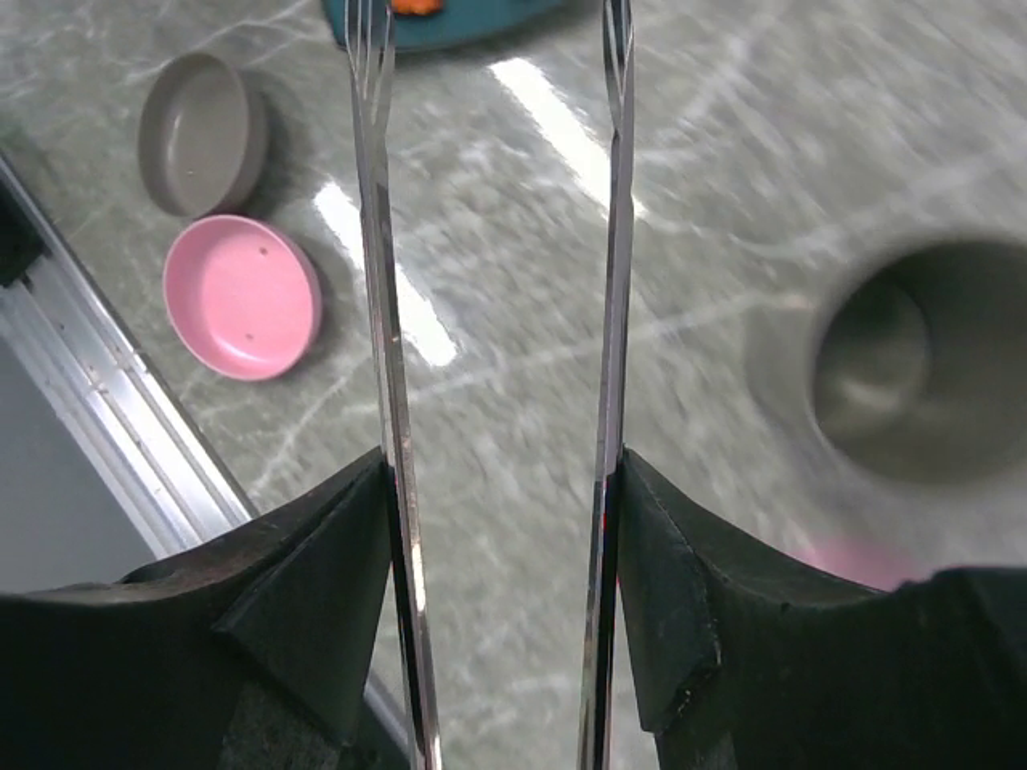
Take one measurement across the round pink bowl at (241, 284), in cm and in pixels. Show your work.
Physical size ≈ 11.2 cm
Edges: (180, 235), (301, 356)
Apparent size = √((301 − 180)² + (356 − 235)²) = 171 px
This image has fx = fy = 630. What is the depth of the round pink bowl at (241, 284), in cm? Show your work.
Depth = focal length × physical size / apparent size = 630 × 11.2 / 171 = 41.3 cm
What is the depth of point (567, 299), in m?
0.412
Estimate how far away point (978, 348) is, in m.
0.317
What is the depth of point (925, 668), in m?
0.037
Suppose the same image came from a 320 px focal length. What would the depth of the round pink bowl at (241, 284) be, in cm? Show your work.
Depth = focal length × physical size / apparent size = 320 × 11.2 / 171 = 21.0 cm
